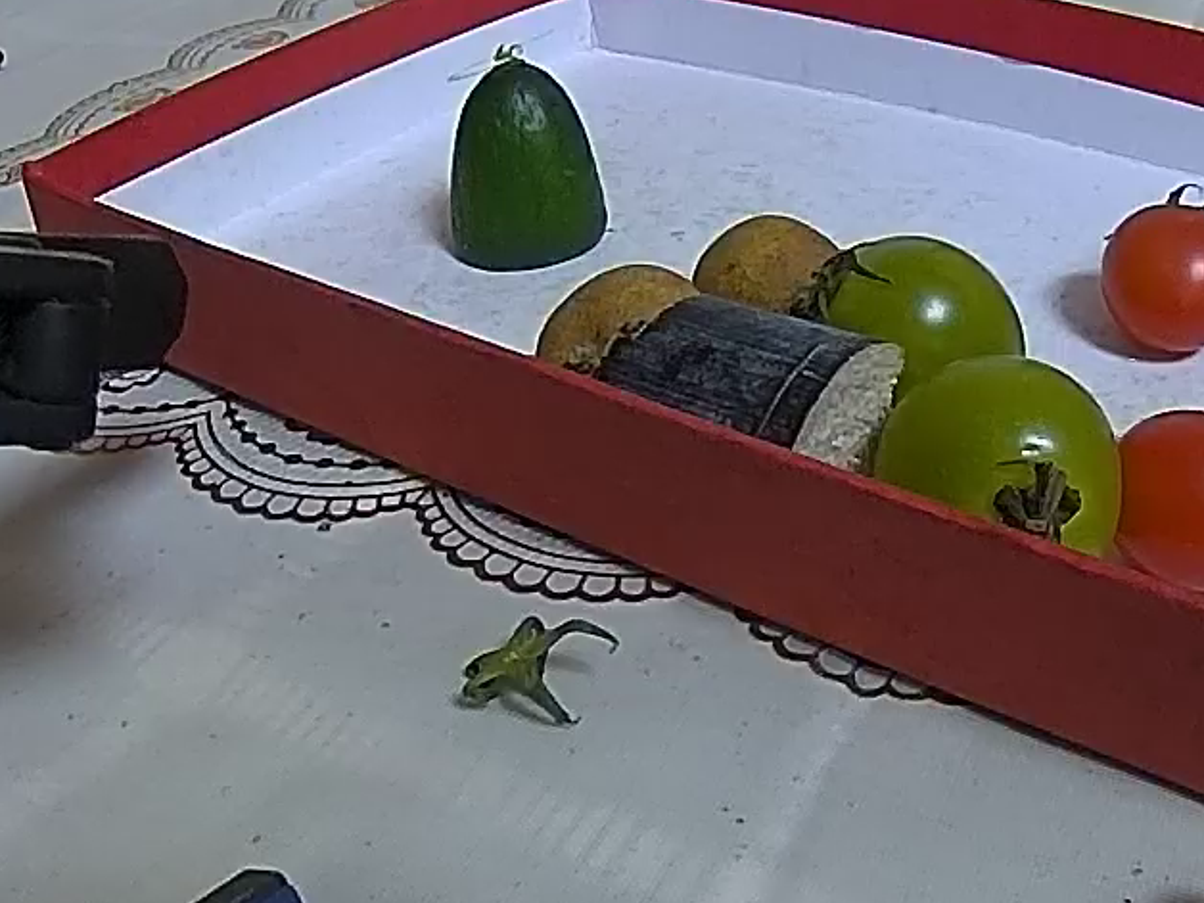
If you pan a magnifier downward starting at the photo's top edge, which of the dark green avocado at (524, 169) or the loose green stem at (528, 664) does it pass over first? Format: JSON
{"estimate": "the dark green avocado"}
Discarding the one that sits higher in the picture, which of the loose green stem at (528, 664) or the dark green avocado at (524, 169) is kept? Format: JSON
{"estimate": "the loose green stem"}
